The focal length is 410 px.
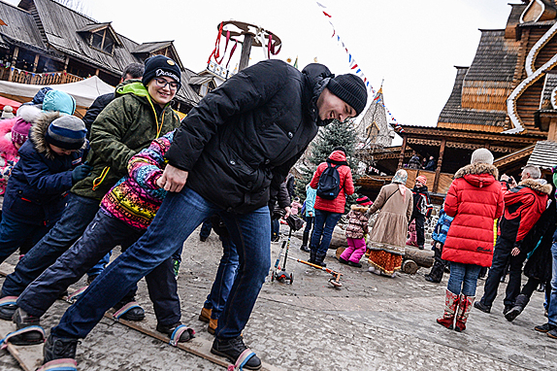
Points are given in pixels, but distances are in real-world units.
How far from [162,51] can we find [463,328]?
33082mm

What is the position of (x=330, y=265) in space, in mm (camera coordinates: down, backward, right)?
(1471, -7329, 965)

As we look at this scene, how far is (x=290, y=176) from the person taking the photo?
330 inches

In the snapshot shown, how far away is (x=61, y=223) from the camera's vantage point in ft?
9.17

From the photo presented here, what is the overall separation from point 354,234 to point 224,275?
16.0 ft

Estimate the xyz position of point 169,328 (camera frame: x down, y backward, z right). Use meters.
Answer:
(0.96, -2.77, -0.72)

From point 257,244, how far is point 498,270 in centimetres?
446

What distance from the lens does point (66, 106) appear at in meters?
3.40

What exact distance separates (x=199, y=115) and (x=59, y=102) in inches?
70.2

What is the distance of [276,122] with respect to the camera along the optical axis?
91.6 inches

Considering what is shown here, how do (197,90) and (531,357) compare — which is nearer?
(531,357)

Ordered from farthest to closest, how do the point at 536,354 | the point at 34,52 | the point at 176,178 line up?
the point at 34,52 → the point at 536,354 → the point at 176,178

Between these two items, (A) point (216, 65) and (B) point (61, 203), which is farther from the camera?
(A) point (216, 65)

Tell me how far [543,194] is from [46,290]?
18.5 feet

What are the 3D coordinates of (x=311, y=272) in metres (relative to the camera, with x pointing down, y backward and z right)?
(1.36, -6.26, 0.54)

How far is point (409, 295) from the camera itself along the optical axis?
5.72m

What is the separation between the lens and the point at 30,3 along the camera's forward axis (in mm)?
31169

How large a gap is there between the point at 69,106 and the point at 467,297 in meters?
4.09

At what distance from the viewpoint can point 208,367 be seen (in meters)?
2.41

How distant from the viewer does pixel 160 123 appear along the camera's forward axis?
308cm

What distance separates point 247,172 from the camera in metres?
2.24

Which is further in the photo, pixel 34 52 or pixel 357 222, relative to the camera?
pixel 34 52

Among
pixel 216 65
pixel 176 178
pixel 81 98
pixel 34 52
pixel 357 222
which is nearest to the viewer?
pixel 176 178
